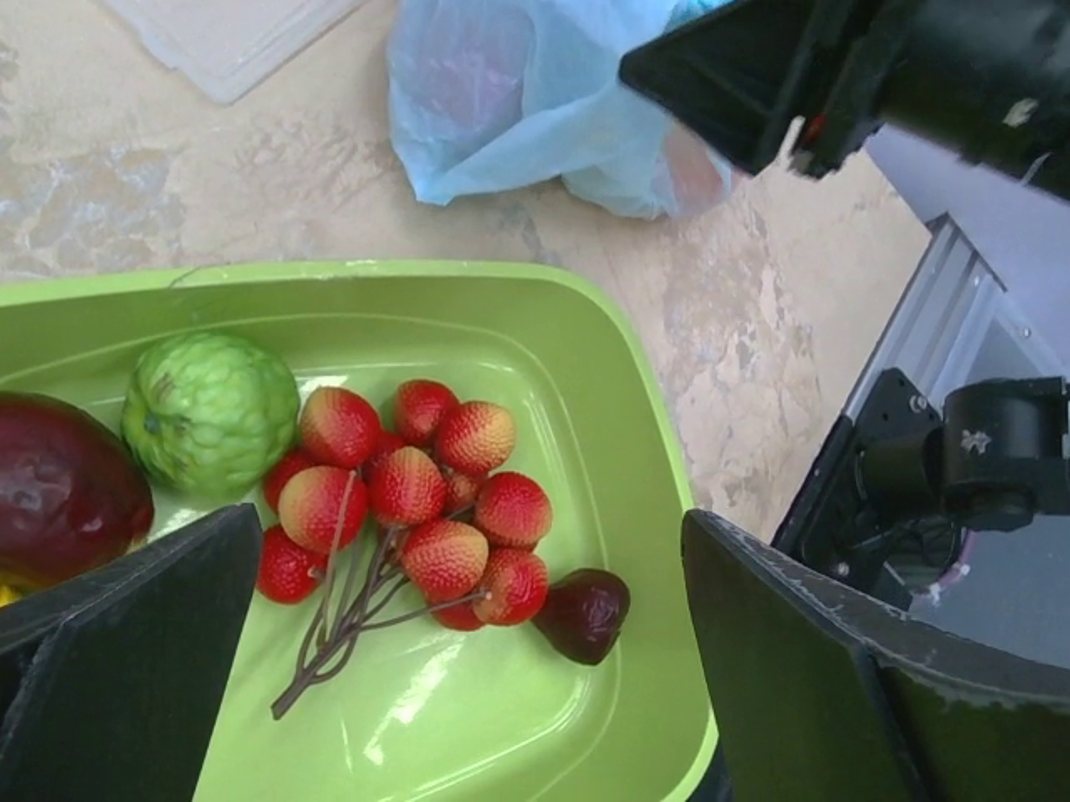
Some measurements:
(1) Point to a dark purple-brown fruit, then give the depth in centimeters.
Solution: (20,485), 25.8 cm
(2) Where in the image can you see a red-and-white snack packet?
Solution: I can't find the red-and-white snack packet in this picture.
(3) Work out how far the small dark fruit is from the camera's viewpoint. Answer in centimeters.
Solution: approx. 37.3 cm
(4) Where in the image can you see the lumpy green ball?
Solution: (209,408)
